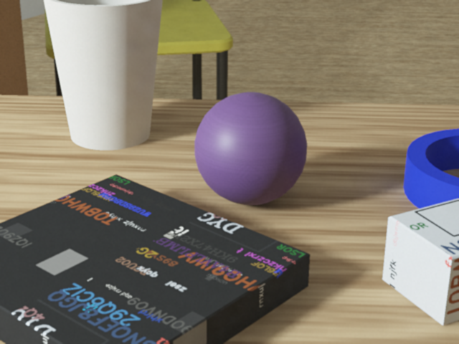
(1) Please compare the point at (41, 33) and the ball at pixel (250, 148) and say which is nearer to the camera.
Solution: ball at pixel (250, 148)
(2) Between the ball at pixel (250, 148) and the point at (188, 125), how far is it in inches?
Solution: 6.5
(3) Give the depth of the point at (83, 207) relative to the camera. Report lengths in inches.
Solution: 19.0
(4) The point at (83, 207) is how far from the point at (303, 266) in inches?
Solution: 5.0
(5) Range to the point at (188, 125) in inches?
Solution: 25.5
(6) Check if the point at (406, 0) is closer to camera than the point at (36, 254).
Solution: no
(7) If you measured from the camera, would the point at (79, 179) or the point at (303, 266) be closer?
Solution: point at (303, 266)
